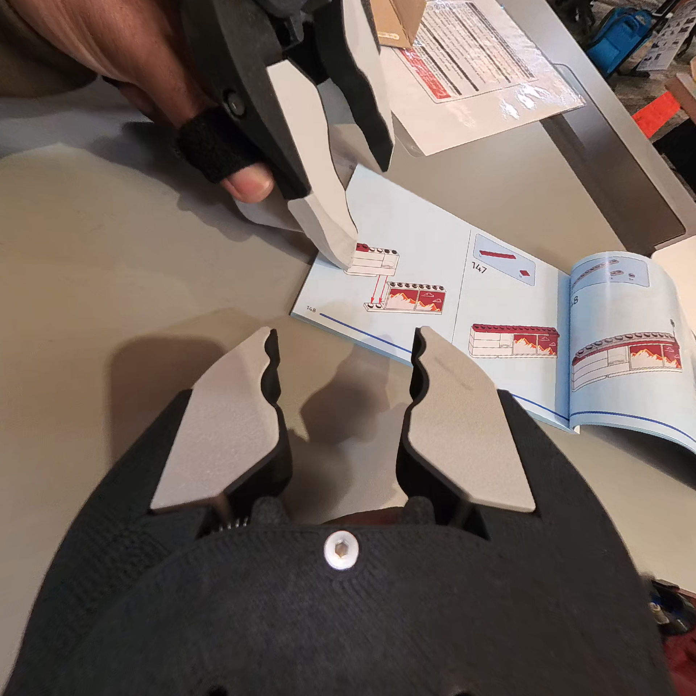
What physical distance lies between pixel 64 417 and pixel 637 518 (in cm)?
32.0

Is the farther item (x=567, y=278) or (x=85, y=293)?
(x=567, y=278)

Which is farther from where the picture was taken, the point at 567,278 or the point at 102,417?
the point at 567,278

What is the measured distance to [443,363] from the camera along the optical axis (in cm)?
10.2

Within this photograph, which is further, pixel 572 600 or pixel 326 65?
pixel 326 65

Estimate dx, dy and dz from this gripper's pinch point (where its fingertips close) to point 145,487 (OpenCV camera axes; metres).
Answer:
(-0.043, 0.039, -0.081)

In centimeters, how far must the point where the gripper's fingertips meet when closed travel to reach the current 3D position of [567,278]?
20.4

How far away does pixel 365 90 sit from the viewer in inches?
6.08

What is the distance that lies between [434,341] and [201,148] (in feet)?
0.39

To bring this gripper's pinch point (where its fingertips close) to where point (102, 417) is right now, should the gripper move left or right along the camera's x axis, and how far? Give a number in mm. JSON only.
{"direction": "left", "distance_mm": 103}

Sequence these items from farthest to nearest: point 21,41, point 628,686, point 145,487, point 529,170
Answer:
1. point 529,170
2. point 21,41
3. point 145,487
4. point 628,686

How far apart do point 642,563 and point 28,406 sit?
0.33 meters

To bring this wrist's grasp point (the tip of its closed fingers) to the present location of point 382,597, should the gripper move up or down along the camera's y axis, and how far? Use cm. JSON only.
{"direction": "down", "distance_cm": 4.6}

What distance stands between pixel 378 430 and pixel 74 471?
0.430ft

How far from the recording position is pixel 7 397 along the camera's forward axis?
116 mm

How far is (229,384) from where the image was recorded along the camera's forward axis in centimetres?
9.2

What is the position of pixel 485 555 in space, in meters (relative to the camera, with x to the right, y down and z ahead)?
(0.023, 0.035, 0.049)

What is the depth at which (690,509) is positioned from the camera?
0.664 ft

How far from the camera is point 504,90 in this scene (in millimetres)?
305

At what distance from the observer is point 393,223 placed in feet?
0.66

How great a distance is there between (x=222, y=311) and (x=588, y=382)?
8.56 inches

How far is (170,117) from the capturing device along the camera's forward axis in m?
0.12

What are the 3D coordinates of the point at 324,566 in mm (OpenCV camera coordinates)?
(-4, 36, 48)

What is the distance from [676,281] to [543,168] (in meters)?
0.17

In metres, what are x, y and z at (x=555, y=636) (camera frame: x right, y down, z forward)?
(0.029, 0.040, 0.041)

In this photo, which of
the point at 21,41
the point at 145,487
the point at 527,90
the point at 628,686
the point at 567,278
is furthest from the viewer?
the point at 527,90

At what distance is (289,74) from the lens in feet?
0.34
